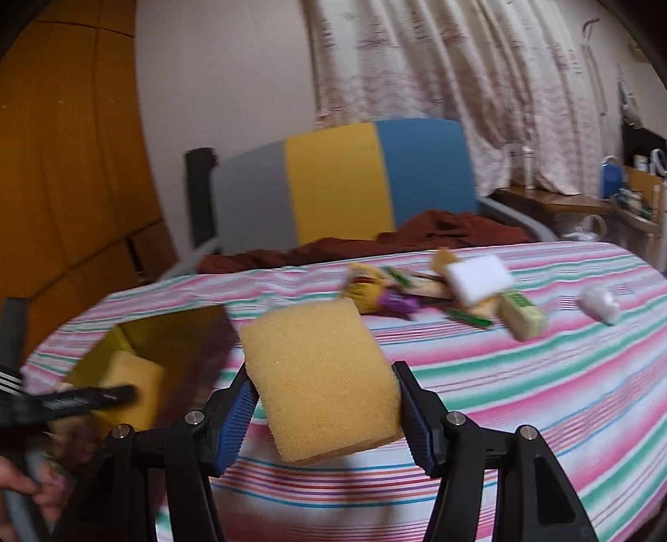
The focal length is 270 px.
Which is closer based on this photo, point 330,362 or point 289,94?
point 330,362

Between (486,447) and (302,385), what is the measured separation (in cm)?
7.0

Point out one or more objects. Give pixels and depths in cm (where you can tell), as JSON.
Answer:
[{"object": "box", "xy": [158, 339], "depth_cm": 36.4}, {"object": "white wad", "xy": [600, 302]}, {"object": "green-labelled packet", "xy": [525, 313], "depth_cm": 24.4}, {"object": "cloth", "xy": [546, 404]}, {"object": "yellow bag", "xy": [365, 286], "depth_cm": 33.7}, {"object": "white block", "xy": [478, 279], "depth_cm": 30.1}]

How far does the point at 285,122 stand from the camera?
115.8 centimetres

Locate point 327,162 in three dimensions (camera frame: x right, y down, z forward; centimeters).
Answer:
(-1.9, -43.2, 99.1)

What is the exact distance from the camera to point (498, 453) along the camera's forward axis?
2.18 inches

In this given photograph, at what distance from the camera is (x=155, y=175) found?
1276mm

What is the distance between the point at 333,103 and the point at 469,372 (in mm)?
1236

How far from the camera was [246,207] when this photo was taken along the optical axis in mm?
1070

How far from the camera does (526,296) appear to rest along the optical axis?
12.51 inches

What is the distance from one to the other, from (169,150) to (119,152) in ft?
1.048

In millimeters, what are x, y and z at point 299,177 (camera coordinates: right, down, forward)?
(-132, -376, 1015)

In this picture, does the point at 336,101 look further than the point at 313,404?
Yes

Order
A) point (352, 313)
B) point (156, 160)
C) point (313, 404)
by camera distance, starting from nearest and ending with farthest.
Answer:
1. point (313, 404)
2. point (352, 313)
3. point (156, 160)

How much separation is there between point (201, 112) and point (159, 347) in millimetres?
1342

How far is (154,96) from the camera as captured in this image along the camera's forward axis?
3.518 ft

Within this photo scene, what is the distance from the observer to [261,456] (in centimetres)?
17.2

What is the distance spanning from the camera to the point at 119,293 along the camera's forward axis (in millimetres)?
699
